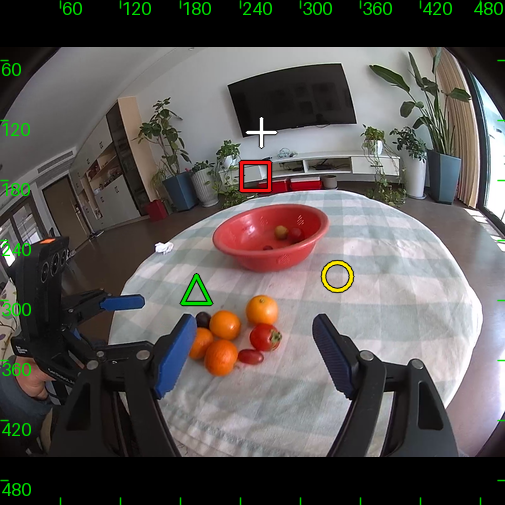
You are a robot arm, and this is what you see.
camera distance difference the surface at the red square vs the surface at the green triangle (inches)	66.4
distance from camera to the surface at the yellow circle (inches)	10.3
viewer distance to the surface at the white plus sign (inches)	73.8
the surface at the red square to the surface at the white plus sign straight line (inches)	22.5
